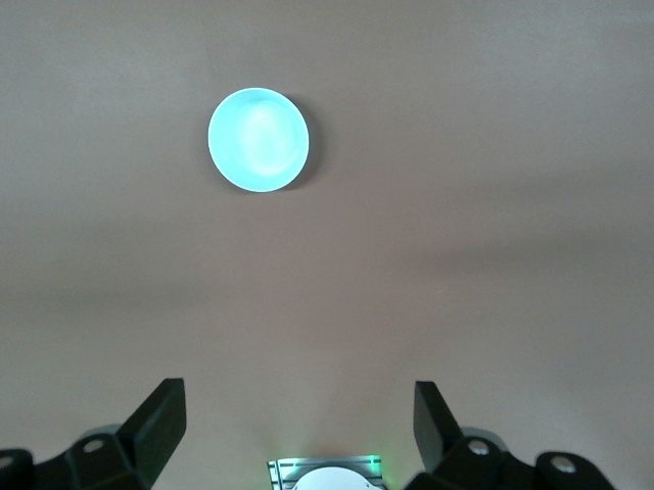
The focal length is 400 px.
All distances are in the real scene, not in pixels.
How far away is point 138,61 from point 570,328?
0.696 meters

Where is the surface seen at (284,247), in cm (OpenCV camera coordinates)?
(-6.3, 0.1, 55.5)

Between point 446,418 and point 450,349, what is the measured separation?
0.516 metres

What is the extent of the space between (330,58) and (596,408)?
0.669 metres

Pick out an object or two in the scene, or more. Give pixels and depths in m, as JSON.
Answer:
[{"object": "blue bowl", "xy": [258, 141], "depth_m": 0.504}]

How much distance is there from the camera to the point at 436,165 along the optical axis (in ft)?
1.679

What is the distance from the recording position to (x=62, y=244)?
56.2 cm

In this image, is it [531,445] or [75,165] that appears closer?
[75,165]

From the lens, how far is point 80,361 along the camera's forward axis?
629 mm

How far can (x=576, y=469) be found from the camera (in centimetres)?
9.3

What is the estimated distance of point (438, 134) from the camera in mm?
499

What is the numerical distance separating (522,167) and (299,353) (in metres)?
0.412

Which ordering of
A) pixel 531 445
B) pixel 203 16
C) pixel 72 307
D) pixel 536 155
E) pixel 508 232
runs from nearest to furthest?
pixel 203 16, pixel 536 155, pixel 508 232, pixel 72 307, pixel 531 445

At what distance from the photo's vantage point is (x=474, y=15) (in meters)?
0.454

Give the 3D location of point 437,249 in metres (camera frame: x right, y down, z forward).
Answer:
(0.150, 0.004, 0.550)

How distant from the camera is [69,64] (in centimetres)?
48.3

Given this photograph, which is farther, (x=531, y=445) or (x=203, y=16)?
(x=531, y=445)

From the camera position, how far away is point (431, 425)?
0.121 meters
